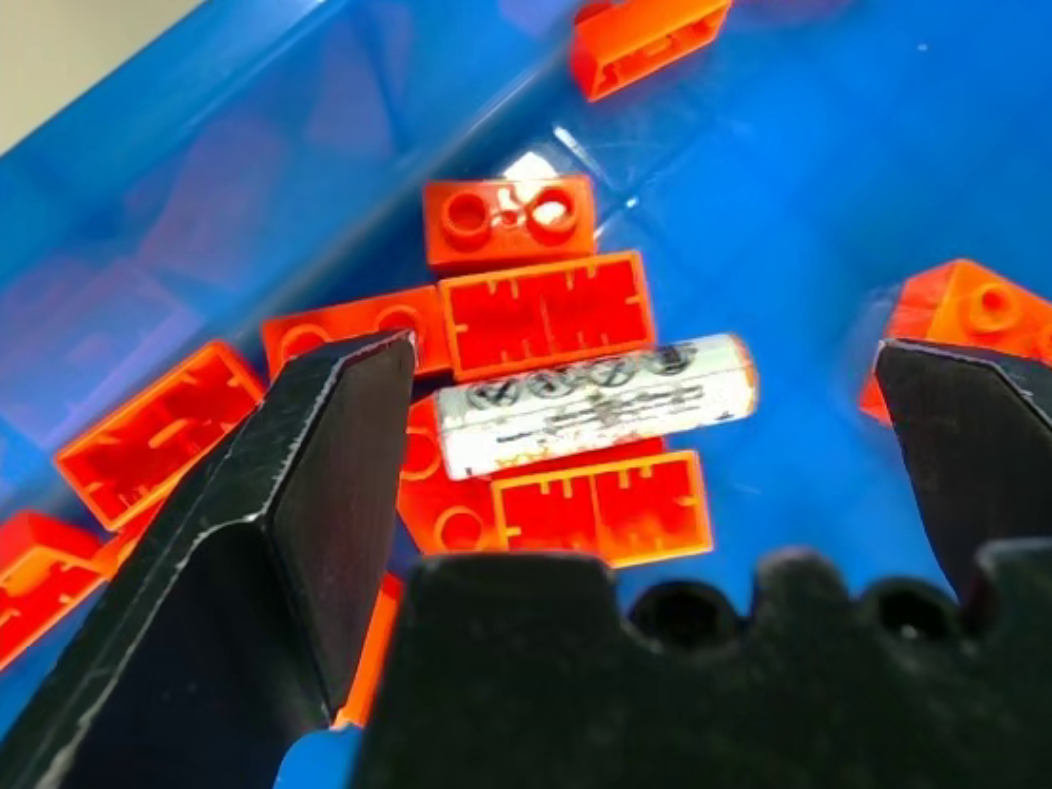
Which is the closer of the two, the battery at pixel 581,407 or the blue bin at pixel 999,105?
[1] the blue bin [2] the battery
[2] the battery

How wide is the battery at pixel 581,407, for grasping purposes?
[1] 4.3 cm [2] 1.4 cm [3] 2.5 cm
[2] 1.4 cm

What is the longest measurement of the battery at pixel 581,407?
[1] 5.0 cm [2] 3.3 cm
[1] 5.0 cm

